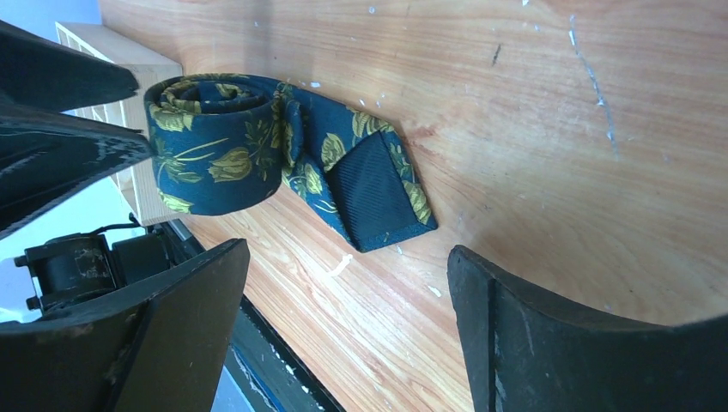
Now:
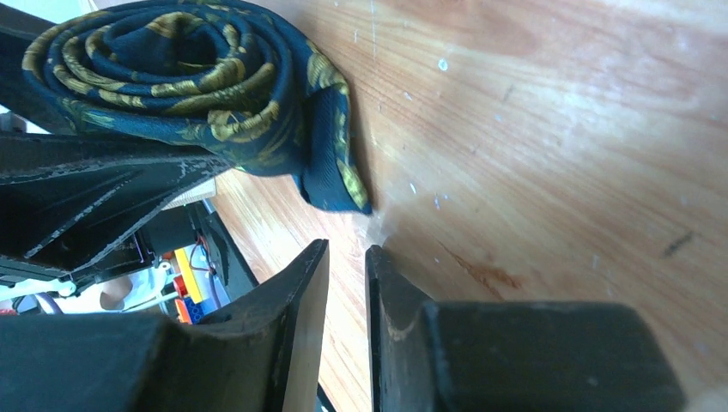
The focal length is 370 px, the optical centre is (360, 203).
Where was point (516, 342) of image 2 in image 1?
on the gripper
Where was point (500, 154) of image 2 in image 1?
[409, 50]
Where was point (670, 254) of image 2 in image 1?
[495, 62]
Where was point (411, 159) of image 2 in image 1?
[359, 81]
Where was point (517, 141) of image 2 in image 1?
[416, 36]
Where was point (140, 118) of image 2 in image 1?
moved
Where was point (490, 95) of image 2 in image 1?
[399, 16]
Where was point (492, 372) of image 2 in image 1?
on the gripper
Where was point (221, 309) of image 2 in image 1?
on the gripper
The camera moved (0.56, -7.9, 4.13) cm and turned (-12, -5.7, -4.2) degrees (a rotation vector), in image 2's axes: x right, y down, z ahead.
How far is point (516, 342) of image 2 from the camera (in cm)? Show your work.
In image 1: it moves with the camera, so can't triangulate
Estimated depth ≈ 3.2 cm
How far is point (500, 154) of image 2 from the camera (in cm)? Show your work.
In image 1: (409, 50)
Lens distortion: small
With the camera's turn undone = (409, 50) rotated by (12, 5.7, 4.2) degrees = (471, -49)
Disparity in y = -49 - 154 = -203 px
Pixels from centre = -49 - 203 = -252 px
Depth = (focal length * move down - pixels from centre * move ahead) / disparity = (370 * (-7.9) - (-252) * 4.13) / (-203) = (-2923 - (-1040.76)) / (-203) = -1882.24 / (-203) = 9.3 cm
